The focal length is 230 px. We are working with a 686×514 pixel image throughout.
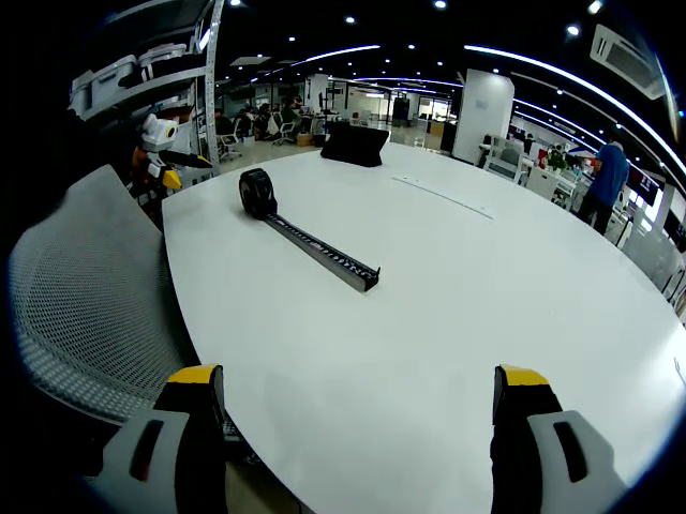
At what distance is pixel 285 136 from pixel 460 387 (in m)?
5.91

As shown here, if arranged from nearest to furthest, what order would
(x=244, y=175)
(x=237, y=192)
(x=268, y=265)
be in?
1. (x=268, y=265)
2. (x=244, y=175)
3. (x=237, y=192)

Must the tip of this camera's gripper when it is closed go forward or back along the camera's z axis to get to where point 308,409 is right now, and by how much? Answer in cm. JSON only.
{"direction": "forward", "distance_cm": 3.1}

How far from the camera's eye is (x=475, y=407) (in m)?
0.15

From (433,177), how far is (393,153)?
0.32 metres

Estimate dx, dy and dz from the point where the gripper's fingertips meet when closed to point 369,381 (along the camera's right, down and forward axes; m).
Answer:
(0.011, 0.042, 0.054)

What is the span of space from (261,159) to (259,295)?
431.4 cm

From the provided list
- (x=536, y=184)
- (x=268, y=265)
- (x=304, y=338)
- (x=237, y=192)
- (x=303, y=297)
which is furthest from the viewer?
(x=536, y=184)

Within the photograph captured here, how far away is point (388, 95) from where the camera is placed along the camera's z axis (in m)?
5.23

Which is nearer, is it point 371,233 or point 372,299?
point 372,299

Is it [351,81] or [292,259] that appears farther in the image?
[351,81]

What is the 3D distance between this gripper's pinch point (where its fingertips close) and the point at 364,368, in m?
0.07

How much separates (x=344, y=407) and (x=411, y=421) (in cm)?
5.7

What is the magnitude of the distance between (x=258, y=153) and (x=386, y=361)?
5.00 m

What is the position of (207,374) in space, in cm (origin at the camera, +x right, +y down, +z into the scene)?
(-7.1, 5.4, 8.5)

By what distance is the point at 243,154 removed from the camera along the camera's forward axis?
413.7cm

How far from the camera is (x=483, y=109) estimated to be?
13.129 ft

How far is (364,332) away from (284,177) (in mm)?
520

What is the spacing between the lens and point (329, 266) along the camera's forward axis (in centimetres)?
29.0

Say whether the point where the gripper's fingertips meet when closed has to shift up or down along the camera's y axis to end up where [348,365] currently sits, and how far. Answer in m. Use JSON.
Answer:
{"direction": "down", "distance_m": 0.031}

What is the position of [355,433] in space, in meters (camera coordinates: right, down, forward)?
(0.003, 0.134, 0.143)

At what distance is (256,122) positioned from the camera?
15.514 ft

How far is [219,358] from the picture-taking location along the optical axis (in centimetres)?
18.2

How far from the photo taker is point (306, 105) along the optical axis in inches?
200.56

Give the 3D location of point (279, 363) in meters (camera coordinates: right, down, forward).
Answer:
(-0.067, 0.093, 0.187)

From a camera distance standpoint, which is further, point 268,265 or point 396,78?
point 396,78

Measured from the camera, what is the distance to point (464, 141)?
475.7cm
